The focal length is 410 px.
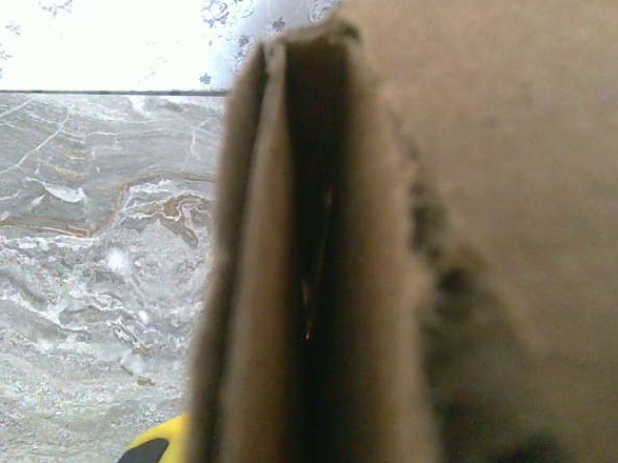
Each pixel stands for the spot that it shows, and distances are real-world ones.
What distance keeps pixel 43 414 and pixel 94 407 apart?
0.028 meters

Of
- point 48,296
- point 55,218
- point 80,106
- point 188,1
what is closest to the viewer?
point 48,296

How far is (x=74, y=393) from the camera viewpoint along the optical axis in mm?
257

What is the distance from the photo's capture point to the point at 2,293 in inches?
10.60

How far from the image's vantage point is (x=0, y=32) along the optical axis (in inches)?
11.76

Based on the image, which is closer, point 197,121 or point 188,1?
point 188,1

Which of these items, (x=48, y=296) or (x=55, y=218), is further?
(x=55, y=218)

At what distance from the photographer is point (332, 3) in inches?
14.64

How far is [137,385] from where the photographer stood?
271mm

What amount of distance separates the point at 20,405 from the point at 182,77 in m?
0.295

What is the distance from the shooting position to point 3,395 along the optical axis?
24.4 centimetres

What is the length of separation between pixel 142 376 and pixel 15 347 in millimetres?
80

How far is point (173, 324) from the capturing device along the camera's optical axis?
0.298 metres

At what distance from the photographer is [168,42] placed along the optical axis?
352mm

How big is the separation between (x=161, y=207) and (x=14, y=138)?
0.410 feet

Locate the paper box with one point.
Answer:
[489, 197]

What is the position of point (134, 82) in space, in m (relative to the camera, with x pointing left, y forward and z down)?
(0.159, 0.375, -0.136)

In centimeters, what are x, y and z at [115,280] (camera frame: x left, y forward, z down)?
(14.1, 29.8, 3.6)
